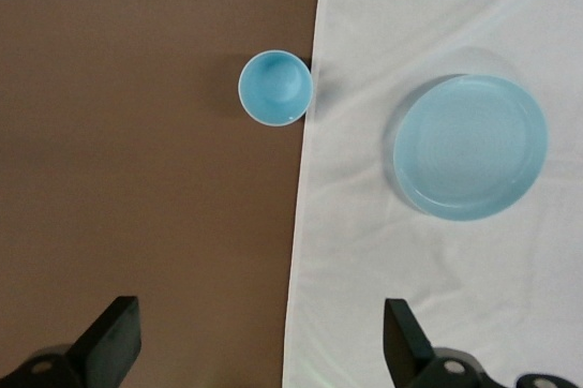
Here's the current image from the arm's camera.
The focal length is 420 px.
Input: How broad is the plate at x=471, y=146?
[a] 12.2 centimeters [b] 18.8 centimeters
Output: b
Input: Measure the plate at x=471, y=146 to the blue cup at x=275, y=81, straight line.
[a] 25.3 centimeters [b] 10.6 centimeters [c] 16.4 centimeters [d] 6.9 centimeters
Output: a
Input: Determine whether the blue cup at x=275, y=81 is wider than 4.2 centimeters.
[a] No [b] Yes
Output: b
